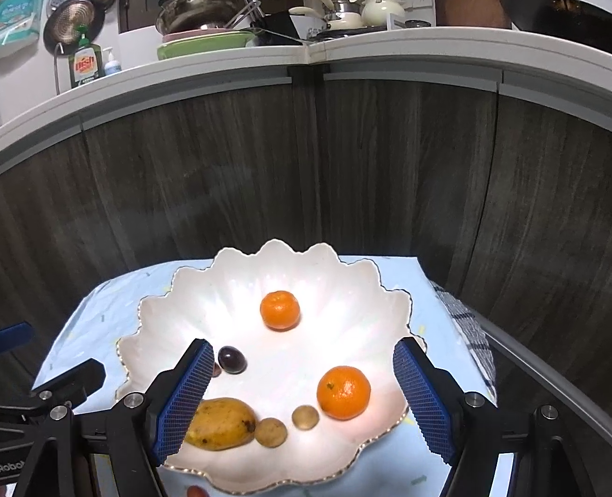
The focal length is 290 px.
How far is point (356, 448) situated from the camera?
15.9cm

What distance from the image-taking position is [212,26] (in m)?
0.619

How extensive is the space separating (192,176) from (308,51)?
0.325 m

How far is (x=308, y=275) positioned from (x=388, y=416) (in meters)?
0.197

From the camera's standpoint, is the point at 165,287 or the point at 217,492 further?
the point at 165,287

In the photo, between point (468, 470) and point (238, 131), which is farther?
point (238, 131)

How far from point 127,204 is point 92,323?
214mm

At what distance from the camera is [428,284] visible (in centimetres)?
35.6

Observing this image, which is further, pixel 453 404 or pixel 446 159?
pixel 446 159

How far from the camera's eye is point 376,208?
0.505 metres

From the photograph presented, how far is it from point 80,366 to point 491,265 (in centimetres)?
43.2

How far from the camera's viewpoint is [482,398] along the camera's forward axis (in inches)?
2.64

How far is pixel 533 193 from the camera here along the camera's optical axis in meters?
0.246

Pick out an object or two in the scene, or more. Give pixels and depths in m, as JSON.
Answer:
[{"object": "white scalloped bowl", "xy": [345, 287], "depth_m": 0.317}, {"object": "checked towel", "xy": [471, 334], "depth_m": 0.288}, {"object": "mango", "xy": [220, 424], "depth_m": 0.185}]

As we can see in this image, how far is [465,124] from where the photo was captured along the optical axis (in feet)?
0.964

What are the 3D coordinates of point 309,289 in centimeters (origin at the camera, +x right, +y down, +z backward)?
(0.4, 4.8, -33.8)

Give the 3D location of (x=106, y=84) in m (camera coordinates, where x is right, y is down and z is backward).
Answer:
(-0.303, -0.258, -0.309)

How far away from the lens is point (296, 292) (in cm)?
34.2
